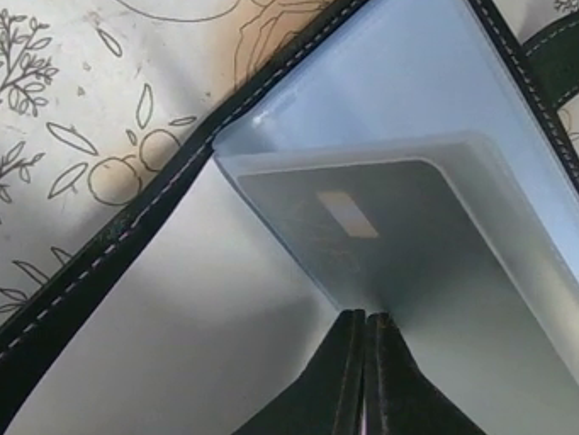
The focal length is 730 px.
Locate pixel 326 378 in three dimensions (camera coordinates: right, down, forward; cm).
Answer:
(0.6, 2.3, 10.4)

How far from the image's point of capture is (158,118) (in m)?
0.14

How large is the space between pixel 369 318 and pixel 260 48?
6.0cm

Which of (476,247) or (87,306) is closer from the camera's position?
(476,247)

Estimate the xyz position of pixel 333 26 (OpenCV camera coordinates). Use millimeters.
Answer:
(10, -40, 155)

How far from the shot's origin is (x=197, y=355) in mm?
146

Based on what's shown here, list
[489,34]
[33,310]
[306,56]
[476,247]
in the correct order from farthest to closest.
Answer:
[489,34] → [306,56] → [33,310] → [476,247]

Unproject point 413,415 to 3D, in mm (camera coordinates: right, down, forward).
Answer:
(16, 25, 89)

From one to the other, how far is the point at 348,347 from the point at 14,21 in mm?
80

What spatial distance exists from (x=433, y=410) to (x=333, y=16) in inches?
3.73

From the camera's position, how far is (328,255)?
143mm

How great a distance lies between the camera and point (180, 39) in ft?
0.48

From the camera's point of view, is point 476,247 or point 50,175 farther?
point 50,175

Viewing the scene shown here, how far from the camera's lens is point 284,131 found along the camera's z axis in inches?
5.74

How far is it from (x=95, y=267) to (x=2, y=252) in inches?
0.61

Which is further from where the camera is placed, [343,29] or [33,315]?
[343,29]

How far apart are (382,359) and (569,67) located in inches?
4.53

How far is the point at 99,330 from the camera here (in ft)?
0.45

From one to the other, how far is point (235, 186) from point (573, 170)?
98 mm

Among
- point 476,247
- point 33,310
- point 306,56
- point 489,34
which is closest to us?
point 476,247

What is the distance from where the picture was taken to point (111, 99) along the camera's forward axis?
0.459ft

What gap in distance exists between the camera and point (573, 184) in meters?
0.19

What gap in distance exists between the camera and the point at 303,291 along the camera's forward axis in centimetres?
15.7
